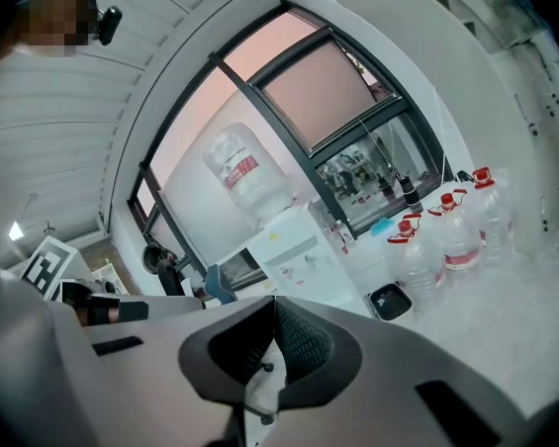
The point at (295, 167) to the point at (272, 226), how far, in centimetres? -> 75.4 centimeters
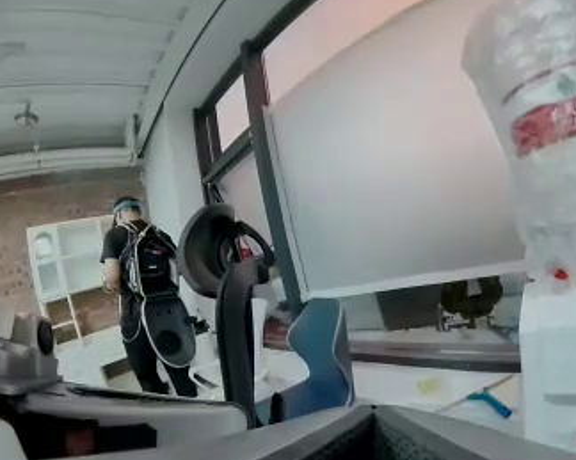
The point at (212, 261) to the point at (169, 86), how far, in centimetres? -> 242.7 centimeters
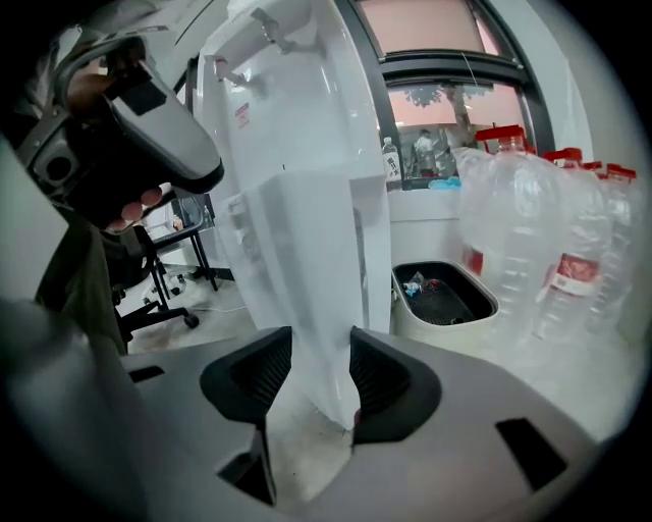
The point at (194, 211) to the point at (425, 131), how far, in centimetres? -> 138.6 centimeters
